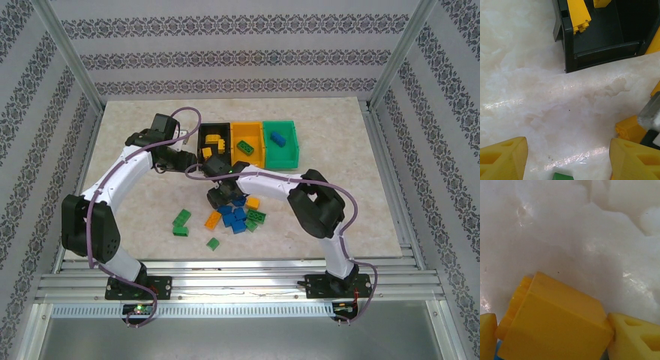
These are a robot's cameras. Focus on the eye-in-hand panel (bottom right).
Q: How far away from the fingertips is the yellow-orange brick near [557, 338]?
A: Around 1.4 cm to the yellow-orange brick near [557, 338].
